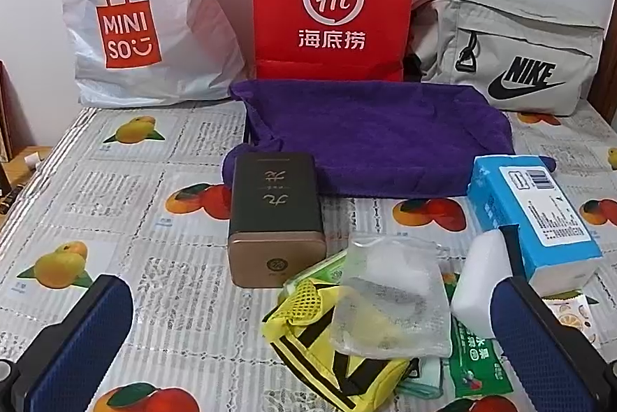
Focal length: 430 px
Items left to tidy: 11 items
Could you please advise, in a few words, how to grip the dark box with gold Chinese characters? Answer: Grip both sides firmly and evenly.
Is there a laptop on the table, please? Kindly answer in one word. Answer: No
Which is the closer of the two, the white Miniso bag seen at (142, 1) or the grey Nike pouch seen at (511, 55)? Answer: The white Miniso bag
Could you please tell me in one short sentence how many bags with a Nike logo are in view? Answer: There is one bag with a Nike logo.
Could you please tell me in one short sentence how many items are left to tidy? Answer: There are 11 items left to tidy.
Does the brown tin box seen at (277, 223) measure less than 14 centimeters from side to side? (Y/N) Answer: Y
